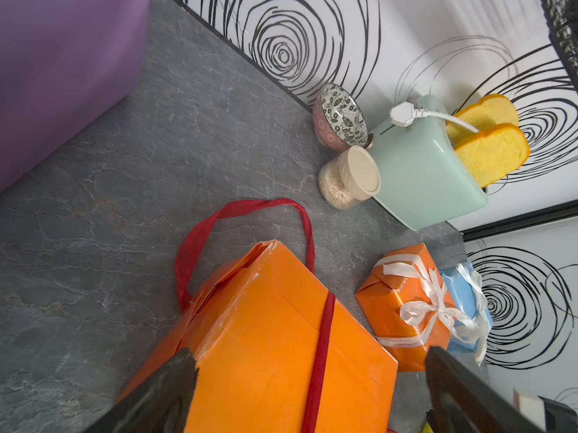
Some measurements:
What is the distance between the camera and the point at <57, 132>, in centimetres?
It's roughly 19.7 cm from the lens.

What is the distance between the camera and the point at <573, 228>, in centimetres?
It's roughly 56.9 cm from the lens.

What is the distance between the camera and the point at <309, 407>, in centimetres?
It's roughly 16.4 cm from the lens.

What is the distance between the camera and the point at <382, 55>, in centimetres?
It's roughly 40.2 cm from the lens.

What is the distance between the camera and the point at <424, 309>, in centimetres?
It's roughly 33.6 cm from the lens.

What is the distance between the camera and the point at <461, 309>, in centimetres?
It's roughly 42.0 cm from the lens.

